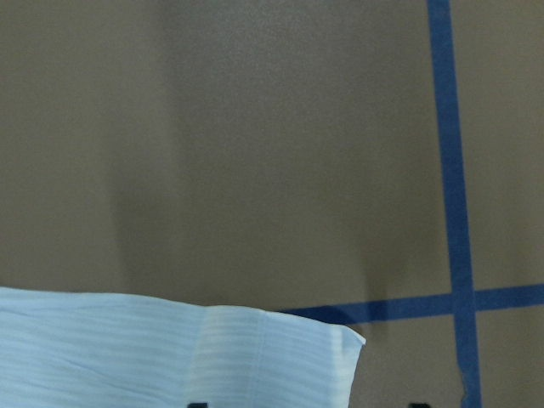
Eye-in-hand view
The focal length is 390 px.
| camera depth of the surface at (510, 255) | 18 centimeters |
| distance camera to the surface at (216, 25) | 18 centimeters |
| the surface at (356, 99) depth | 18 centimeters |
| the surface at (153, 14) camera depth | 18 centimeters |
